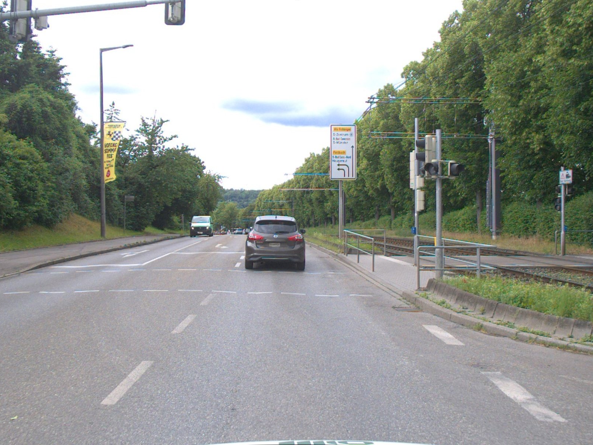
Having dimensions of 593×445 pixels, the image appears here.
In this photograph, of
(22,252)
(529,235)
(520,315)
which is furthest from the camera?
(529,235)

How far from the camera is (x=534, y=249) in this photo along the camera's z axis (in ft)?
85.8

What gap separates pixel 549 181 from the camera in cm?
2905

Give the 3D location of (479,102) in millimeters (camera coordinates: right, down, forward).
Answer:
(11245, -6991, 36671)

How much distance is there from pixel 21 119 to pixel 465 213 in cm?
2873

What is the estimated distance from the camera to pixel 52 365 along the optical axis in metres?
6.17

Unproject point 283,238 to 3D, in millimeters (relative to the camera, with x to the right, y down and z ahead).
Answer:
(-351, 413, 16613)

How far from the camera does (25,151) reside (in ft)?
87.0

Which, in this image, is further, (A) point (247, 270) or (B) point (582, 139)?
(B) point (582, 139)

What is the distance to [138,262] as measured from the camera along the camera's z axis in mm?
19755

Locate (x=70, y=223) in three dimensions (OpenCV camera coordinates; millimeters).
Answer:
(-13359, 70, 35441)

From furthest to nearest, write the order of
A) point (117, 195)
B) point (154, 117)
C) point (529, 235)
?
point (154, 117) > point (117, 195) > point (529, 235)

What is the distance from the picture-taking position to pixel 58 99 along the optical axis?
3942 cm

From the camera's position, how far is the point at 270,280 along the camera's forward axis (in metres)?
14.5

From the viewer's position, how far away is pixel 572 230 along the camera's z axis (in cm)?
2377

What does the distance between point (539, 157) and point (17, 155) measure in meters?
24.2

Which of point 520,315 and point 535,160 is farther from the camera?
point 535,160

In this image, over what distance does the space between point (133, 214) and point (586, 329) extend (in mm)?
45043

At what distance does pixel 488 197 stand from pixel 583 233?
1017cm

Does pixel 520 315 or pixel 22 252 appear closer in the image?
pixel 520 315

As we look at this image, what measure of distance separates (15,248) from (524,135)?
22.6 m

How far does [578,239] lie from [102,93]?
27165mm

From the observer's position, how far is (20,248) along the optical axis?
2301 cm
